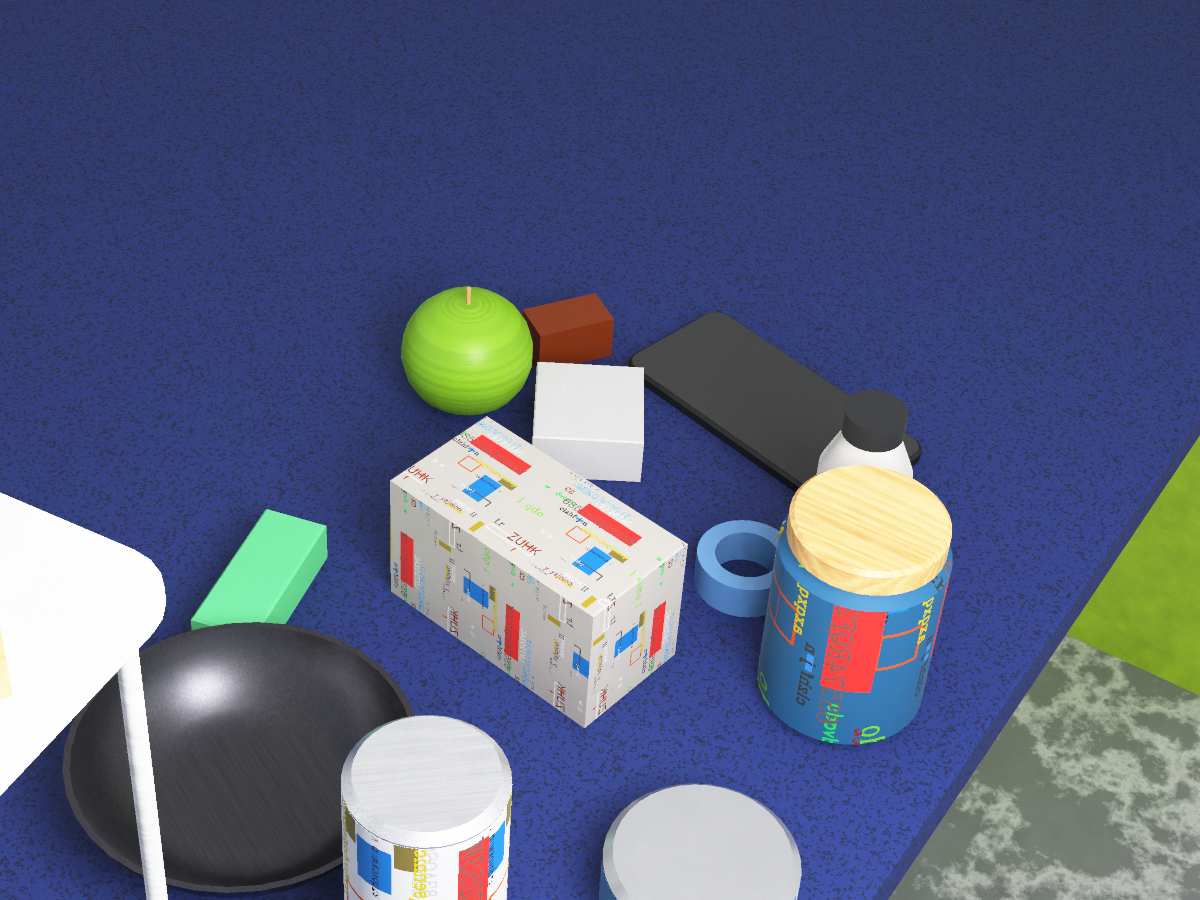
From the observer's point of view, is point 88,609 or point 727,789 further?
point 727,789

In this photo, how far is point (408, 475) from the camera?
3.409 ft

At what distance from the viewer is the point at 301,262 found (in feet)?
4.21

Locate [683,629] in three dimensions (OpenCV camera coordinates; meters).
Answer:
(0.041, 0.088, 1.079)

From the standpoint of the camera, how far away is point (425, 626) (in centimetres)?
107.1

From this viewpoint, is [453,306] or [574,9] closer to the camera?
[453,306]

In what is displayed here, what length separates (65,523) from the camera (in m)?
0.67

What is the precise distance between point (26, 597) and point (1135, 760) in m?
1.75

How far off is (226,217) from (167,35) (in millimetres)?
213

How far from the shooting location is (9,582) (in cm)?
64.5

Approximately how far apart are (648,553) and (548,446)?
0.15 m

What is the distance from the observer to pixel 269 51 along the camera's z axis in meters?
1.46

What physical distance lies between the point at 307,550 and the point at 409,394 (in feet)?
0.52

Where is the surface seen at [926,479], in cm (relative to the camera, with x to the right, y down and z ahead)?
(17.5, 1.6, 117.3)

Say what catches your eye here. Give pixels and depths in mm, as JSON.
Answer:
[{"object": "box", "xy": [591, 418], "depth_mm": 1151}]

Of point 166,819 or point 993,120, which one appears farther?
point 993,120

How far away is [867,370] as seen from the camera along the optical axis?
124.0 cm

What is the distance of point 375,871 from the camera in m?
0.84
